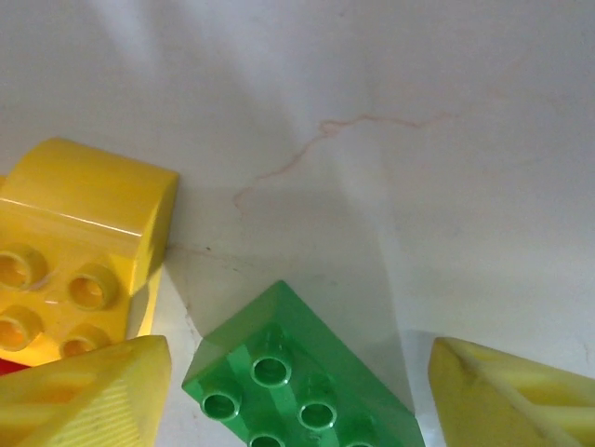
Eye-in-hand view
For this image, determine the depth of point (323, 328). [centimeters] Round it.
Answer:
10 cm
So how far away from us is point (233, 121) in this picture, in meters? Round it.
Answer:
0.09 m
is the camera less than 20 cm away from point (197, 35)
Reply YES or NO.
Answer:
YES
